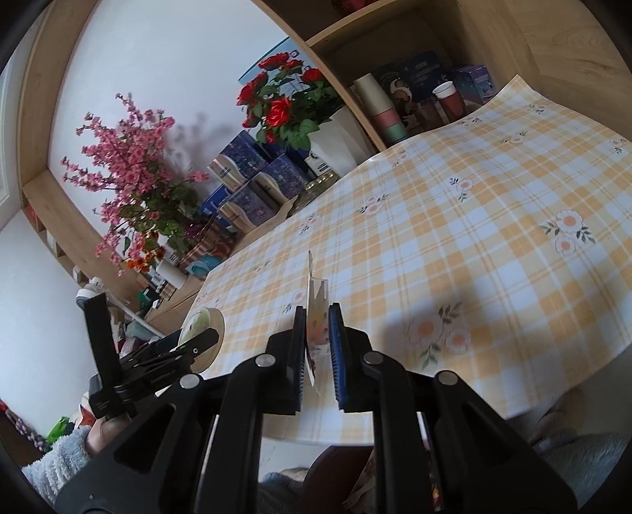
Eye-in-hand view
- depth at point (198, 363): 0.22 m.
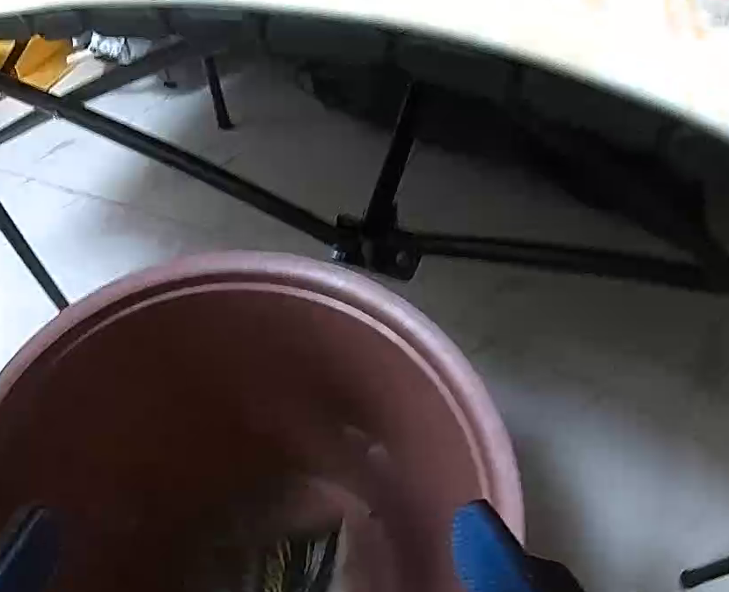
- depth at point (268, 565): 0.39 m.
